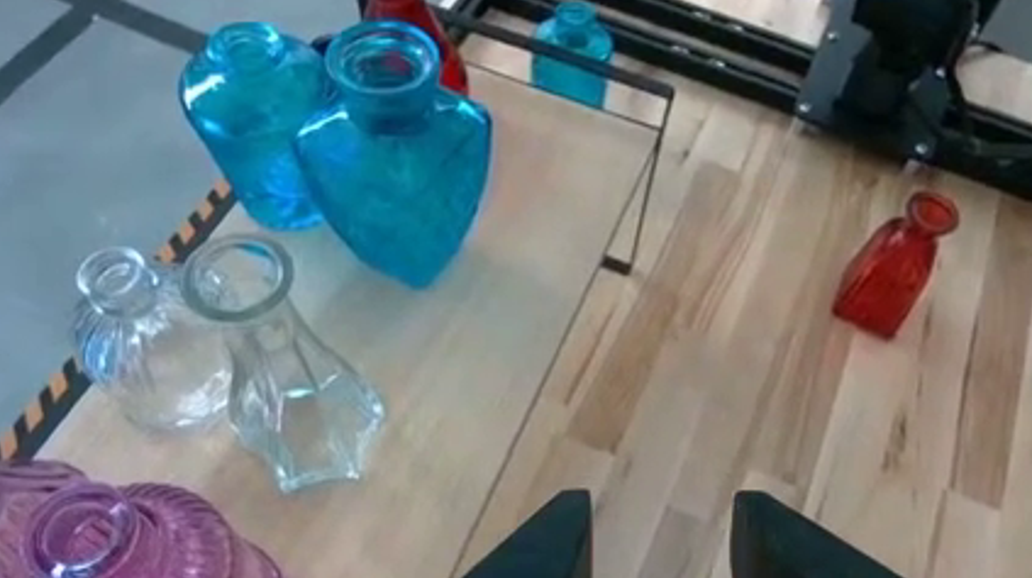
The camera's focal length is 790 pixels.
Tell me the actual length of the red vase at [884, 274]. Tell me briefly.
Taking its longest dimension, the red vase at [884, 274] measures about 112mm.
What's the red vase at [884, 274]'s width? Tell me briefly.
A grasp on the red vase at [884, 274] requires a jaw opening of about 48mm.
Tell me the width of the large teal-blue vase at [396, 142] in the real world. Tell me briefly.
The width of the large teal-blue vase at [396, 142] is 80mm.
